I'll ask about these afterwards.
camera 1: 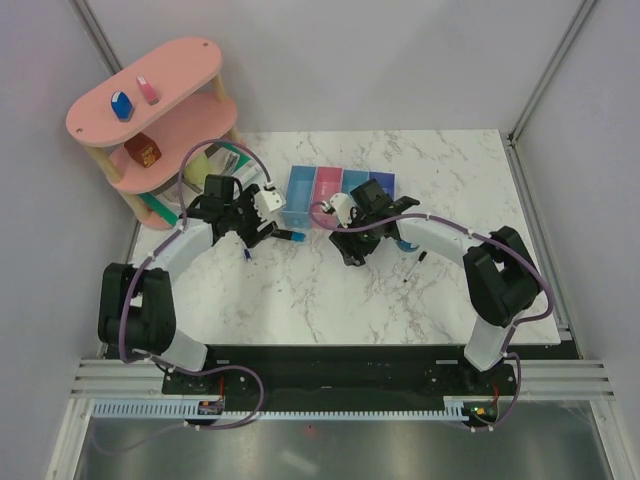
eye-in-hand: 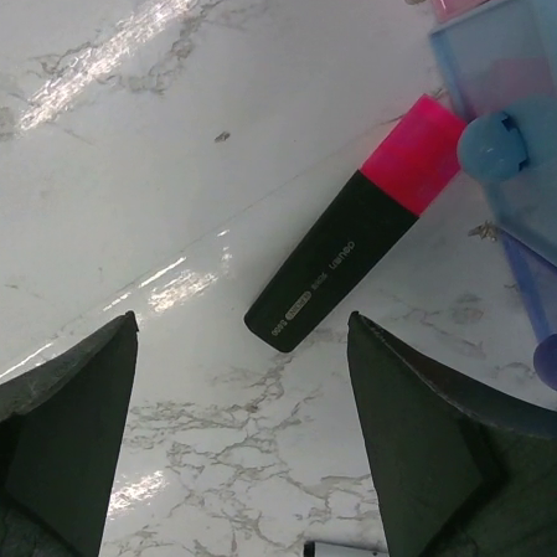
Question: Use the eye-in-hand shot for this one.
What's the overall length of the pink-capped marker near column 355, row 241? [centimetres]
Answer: Roughly 10.5cm

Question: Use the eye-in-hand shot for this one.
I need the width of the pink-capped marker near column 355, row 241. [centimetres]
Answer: Roughly 2.6cm

